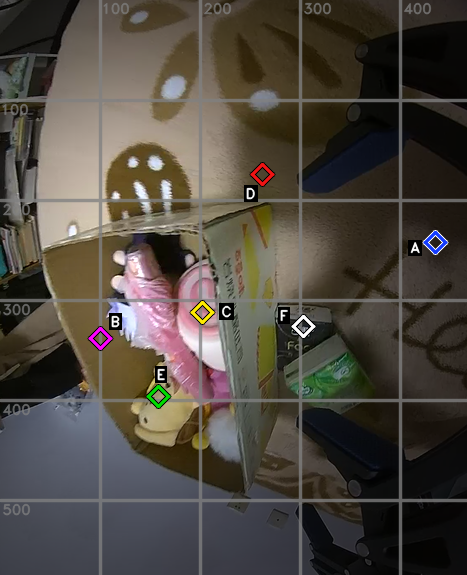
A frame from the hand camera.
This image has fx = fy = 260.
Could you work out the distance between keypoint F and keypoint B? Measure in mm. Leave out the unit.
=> 175
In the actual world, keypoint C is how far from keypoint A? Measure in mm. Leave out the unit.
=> 176
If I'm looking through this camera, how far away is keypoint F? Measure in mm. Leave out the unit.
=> 196
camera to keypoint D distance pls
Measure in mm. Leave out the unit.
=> 180
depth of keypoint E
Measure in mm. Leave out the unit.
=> 234
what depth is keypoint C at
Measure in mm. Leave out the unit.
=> 172
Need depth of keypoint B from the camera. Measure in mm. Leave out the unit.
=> 207
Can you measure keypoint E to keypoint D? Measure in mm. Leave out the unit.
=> 223
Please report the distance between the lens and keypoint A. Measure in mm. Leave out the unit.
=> 143
